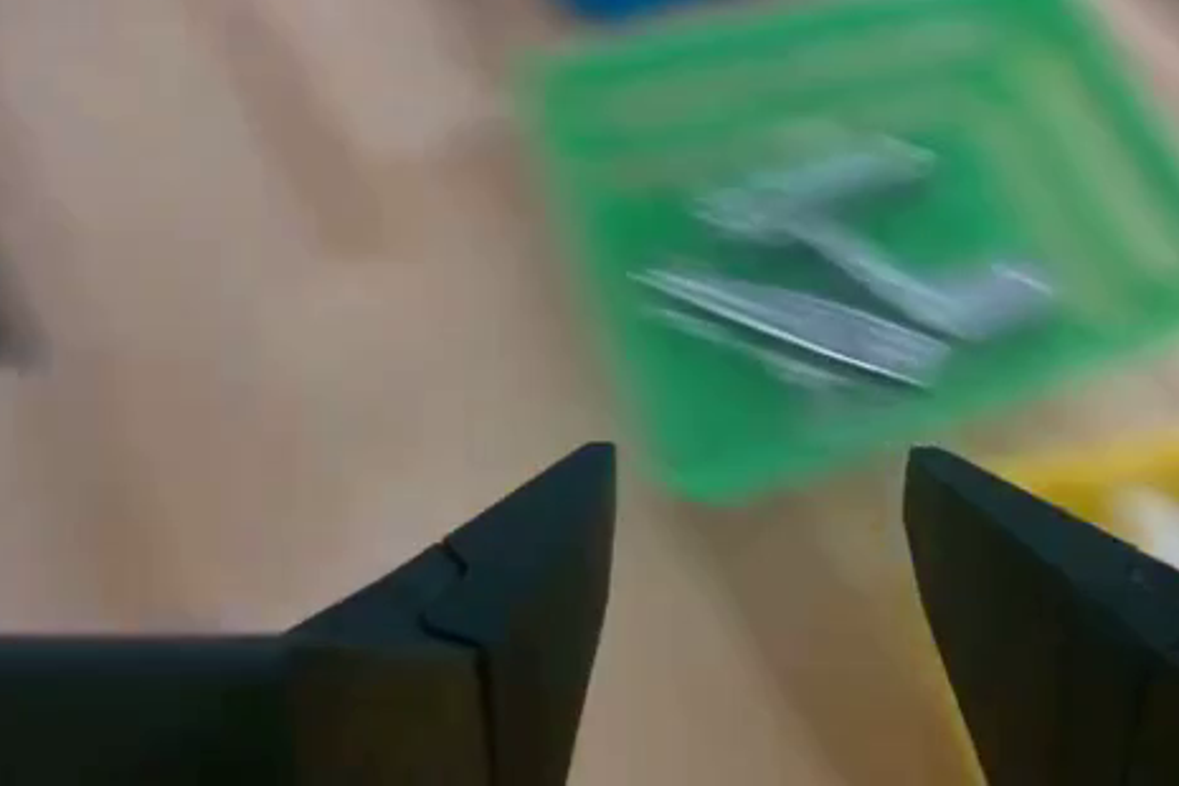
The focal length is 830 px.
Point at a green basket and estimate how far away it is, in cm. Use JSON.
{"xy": [835, 277], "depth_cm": 22.5}
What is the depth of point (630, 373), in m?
0.225
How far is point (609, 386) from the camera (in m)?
0.224
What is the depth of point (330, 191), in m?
0.238
